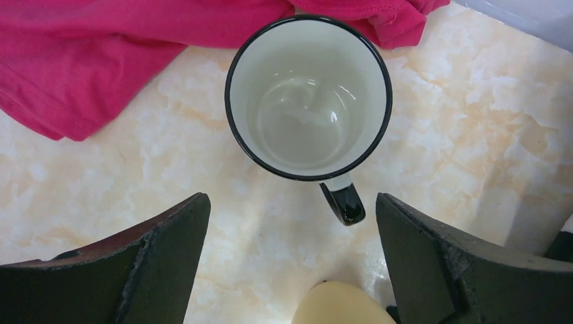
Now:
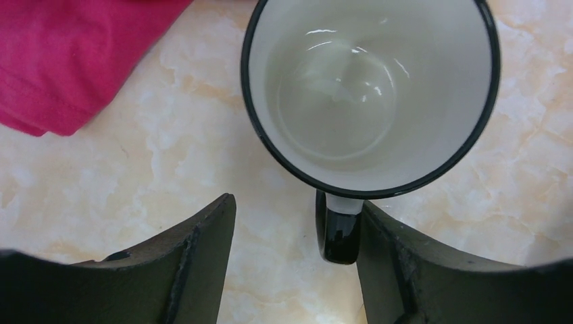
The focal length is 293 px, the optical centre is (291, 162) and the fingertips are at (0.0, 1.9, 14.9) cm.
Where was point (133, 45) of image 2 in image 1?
[138, 77]
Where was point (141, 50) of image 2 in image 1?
[144, 80]
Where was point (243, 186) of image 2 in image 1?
[214, 191]
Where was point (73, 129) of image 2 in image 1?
[85, 136]
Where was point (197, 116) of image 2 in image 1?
[182, 133]
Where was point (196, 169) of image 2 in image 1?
[178, 174]
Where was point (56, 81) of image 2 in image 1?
[77, 99]
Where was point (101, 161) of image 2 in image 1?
[102, 163]
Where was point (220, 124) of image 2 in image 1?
[200, 140]
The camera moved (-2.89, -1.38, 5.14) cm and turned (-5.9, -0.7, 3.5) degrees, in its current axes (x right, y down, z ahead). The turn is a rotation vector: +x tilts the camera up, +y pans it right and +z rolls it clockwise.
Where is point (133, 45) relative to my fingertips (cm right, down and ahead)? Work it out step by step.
Match in image 1: (138, 77)
Lens distortion: small
Corrected for the turn = (138, 77) rotated by (5.9, 0.7, -3.5) degrees = (131, 54)
Shift in y = 54 − 45 = 9 px, too small to triangulate
Estimated depth ≈ 18.0 cm
Right of the camera = (x − centre x) × depth / focal length = (133 − 291) × 18.0 / 293 = -9.7 cm
Down from the camera = (y − centre y) × depth / focal length = (45 − 162) × 18.0 / 293 = -7.2 cm
From the fingertips = (right, down, depth) − fingertips = (-9.7, -7.2, 18.0) − (0.0, 1.9, 14.9) = (-9.7, -9.1, 3.1) cm
Would the fingertips close on that exact spot? no
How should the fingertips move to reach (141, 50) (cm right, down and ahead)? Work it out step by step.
Match in image 1: (144, 80)
Lens distortion: small
Corrected for the turn = (144, 80) rotated by (5.9, 0.7, -3.5) degrees = (138, 56)
Shift in y = 56 − 50 = 6 px, too small to triangulate
Estimated depth ≈ 18.5 cm
Right of the camera ≈ -9.6 cm
Down from the camera ≈ -7.2 cm
From the fingertips = (right, down, depth) − fingertips = (-9.6, -7.2, 18.5) − (0.0, 1.9, 14.9) = (-9.6, -9.1, 3.6) cm
Would the fingertips close on that exact spot? no
